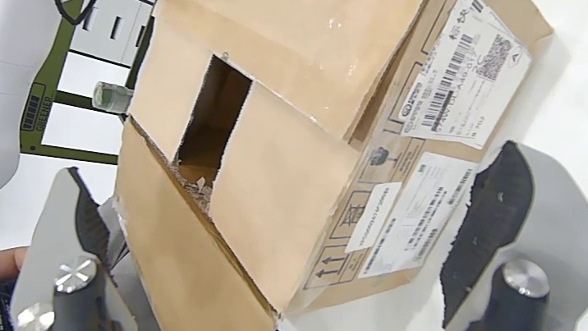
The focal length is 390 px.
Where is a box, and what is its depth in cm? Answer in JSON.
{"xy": [333, 67], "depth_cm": 22.1}
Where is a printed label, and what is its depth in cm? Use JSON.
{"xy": [476, 67], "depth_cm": 23.5}
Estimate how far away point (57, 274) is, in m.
0.082
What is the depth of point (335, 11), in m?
0.223
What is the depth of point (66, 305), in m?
0.074
